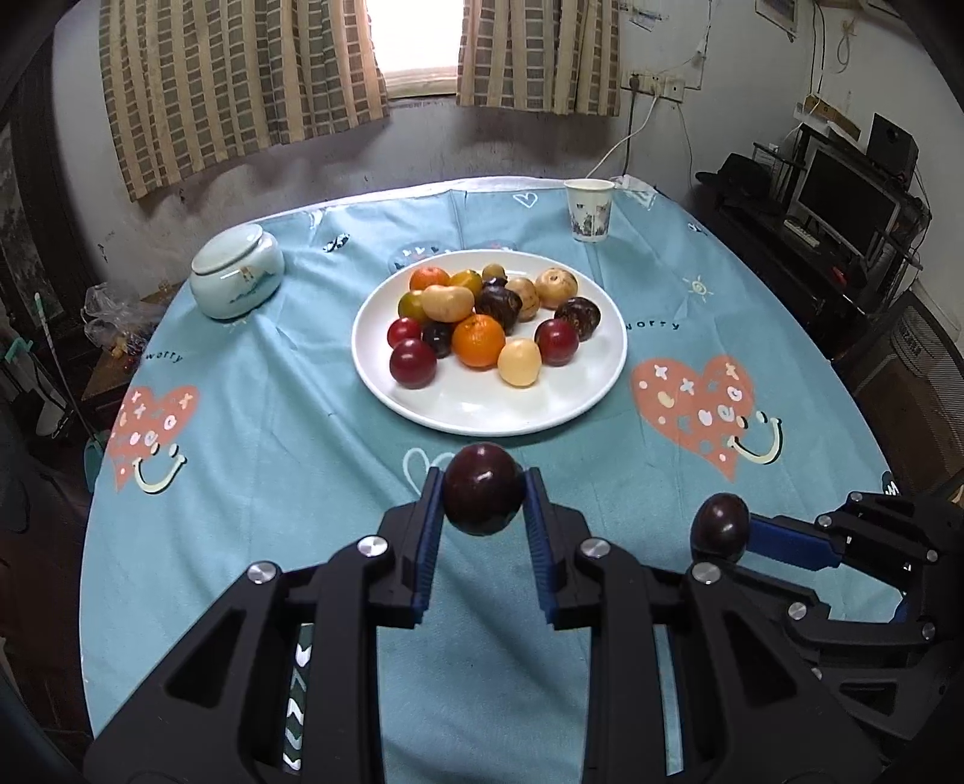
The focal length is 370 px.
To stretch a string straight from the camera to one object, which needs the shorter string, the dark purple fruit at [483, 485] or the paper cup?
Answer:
The dark purple fruit
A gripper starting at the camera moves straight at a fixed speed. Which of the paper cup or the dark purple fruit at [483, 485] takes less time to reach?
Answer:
The dark purple fruit
